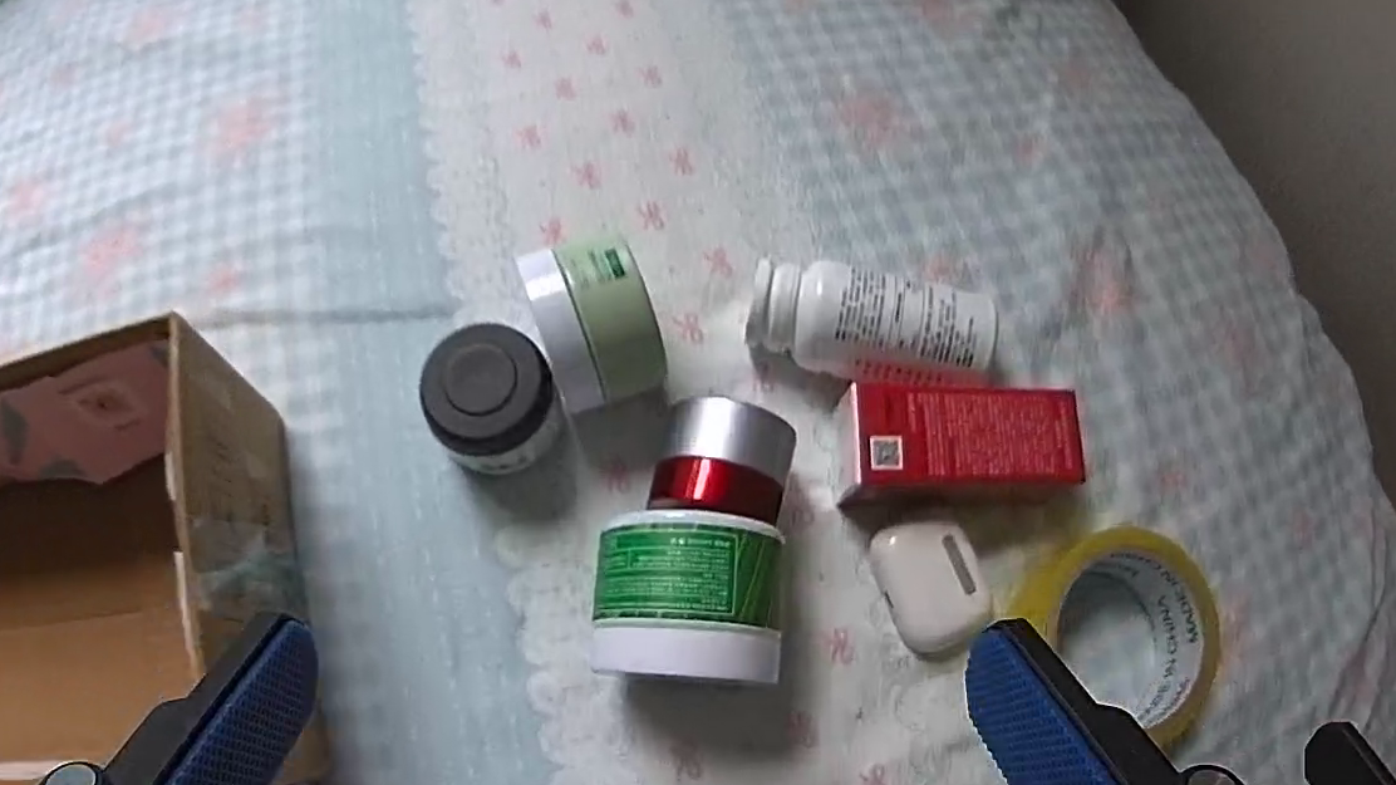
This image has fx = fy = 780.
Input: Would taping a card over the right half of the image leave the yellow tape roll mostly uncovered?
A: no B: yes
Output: A
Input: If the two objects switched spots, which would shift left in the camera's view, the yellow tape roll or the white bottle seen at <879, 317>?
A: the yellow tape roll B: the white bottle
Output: A
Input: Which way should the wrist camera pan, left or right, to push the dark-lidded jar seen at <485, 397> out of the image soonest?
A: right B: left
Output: A
